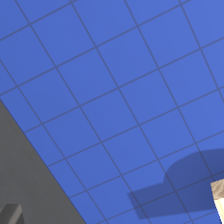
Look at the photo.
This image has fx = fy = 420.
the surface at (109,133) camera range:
39.0 centimeters.
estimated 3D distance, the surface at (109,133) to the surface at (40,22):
11.1 centimeters.
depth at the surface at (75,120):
38.9 centimeters.
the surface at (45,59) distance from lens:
37.2 centimeters.
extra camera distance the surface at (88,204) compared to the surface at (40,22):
5.9 centimeters.
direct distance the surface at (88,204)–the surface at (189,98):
14.9 centimeters.
